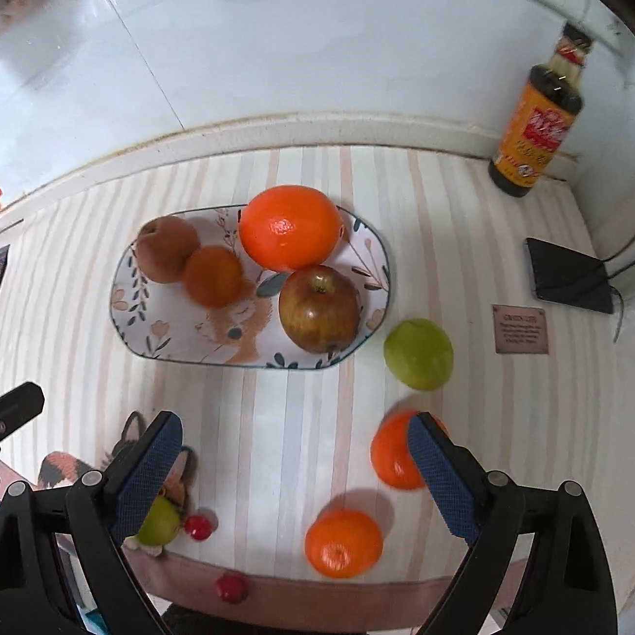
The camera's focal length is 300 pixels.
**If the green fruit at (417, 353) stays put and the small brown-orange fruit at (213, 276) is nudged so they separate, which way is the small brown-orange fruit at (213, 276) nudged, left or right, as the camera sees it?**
left

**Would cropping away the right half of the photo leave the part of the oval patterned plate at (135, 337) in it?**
yes

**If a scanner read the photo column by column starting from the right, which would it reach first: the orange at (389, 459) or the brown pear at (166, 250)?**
the orange

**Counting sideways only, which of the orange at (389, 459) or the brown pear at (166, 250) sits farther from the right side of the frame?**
the brown pear

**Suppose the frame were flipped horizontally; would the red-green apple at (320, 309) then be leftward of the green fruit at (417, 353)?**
no

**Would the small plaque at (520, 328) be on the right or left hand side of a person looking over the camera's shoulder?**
right

